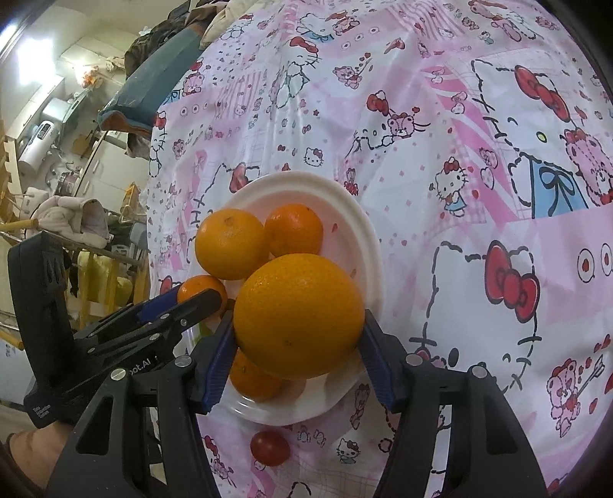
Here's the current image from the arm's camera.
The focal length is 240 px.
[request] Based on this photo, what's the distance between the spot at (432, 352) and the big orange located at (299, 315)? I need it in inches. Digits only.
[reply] 2.8
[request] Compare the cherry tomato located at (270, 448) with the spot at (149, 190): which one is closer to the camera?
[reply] cherry tomato located at (270, 448)
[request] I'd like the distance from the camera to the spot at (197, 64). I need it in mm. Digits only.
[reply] 328
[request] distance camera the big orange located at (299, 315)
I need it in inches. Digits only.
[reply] 3.6
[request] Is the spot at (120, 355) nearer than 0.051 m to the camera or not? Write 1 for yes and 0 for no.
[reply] 0
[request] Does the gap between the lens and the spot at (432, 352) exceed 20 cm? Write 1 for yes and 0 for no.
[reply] 0
